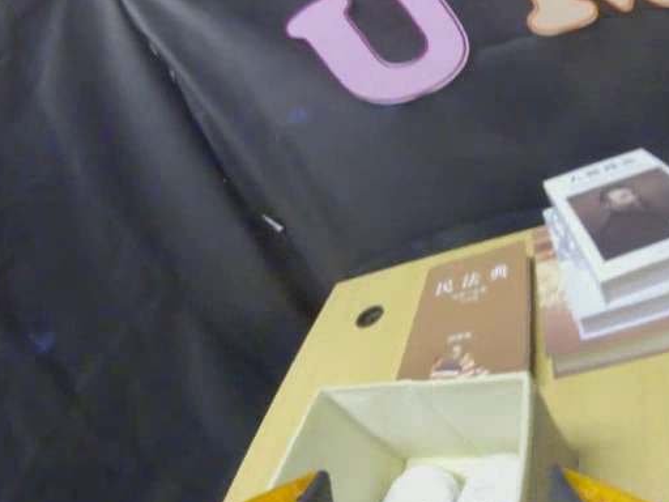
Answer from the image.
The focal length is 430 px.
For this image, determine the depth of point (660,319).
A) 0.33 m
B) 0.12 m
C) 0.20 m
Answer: A
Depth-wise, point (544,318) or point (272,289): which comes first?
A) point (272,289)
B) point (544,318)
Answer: B
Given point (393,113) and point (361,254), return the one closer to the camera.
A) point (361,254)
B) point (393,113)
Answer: B
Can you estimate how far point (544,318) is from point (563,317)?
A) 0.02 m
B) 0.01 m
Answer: A
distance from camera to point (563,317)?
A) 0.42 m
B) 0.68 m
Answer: A
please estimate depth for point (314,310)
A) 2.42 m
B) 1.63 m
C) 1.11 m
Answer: C
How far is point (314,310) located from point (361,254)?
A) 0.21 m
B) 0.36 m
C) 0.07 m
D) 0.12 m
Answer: A
